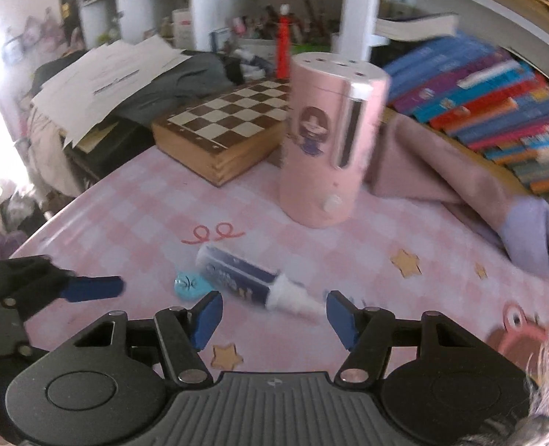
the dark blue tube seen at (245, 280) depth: 21 cm.
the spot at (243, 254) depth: 26 cm.
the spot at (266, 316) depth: 22 cm.
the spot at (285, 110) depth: 37 cm.
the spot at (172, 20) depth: 71 cm.
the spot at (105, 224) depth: 28 cm.
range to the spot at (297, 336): 21 cm.
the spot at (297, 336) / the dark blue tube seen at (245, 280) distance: 6 cm.
